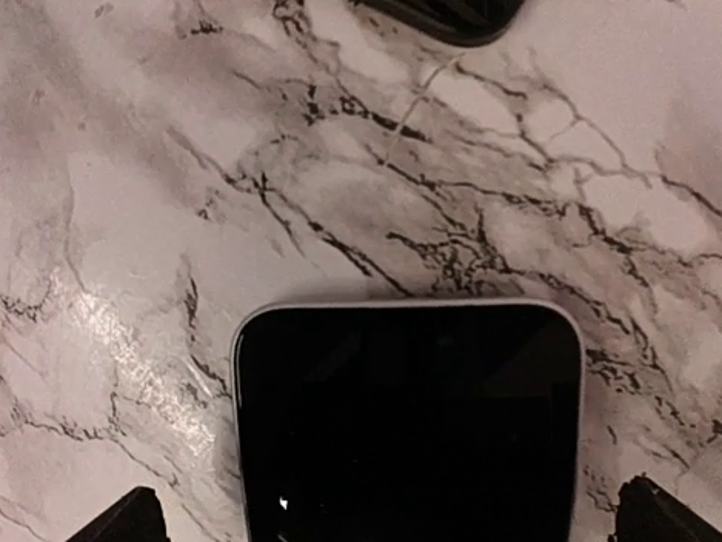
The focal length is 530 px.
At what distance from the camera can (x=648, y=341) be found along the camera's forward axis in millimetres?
106

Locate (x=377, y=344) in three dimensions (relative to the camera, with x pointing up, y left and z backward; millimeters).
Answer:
(-14, -3, -101)

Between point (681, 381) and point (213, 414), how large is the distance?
4.26 inches

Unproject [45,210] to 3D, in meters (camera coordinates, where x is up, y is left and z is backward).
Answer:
(0.015, 0.080, -0.118)

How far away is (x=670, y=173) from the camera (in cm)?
10.5

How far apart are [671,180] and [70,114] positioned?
146mm

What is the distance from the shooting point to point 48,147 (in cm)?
11.7

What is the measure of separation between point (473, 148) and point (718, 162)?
0.060m

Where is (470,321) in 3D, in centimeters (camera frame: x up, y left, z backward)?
(-1.0, -2.1, -9.9)

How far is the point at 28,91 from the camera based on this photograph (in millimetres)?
118

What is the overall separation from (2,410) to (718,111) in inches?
7.92

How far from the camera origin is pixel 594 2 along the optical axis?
10.5 centimetres

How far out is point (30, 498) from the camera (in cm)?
12.2

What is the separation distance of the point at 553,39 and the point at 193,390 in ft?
0.374

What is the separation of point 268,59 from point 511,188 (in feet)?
0.200

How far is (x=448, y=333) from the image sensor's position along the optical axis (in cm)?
10.0

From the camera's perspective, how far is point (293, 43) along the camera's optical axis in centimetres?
11.1

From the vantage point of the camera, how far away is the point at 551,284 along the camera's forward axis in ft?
0.354
